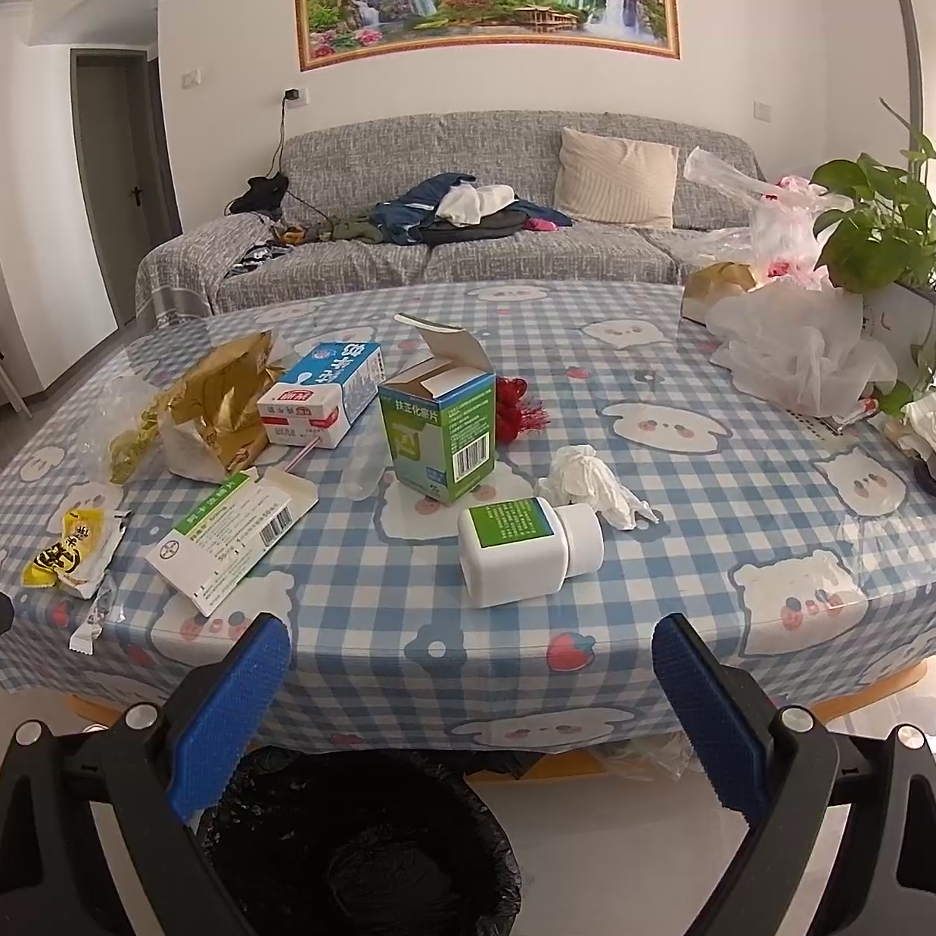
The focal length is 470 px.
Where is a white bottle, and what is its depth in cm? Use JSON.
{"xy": [525, 549], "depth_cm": 21.6}
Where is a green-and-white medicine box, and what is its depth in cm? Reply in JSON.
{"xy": [442, 432], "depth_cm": 25.9}
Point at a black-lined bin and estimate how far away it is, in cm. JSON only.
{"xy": [359, 863], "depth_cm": 44.3}
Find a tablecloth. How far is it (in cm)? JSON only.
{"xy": [691, 470], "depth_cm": 31.4}
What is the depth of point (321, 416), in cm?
32.9
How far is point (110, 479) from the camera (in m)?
0.320
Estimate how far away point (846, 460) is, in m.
0.314
